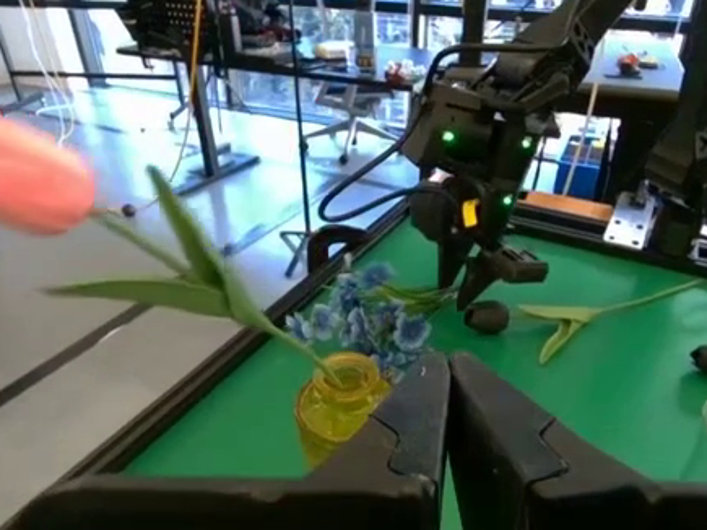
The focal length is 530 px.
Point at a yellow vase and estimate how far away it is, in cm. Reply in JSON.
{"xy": [337, 402], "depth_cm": 35.0}
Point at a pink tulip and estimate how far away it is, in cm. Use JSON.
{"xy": [5, 173], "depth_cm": 16.1}
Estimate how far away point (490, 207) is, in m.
0.519
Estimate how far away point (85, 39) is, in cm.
362.6
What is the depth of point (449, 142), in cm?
48.3
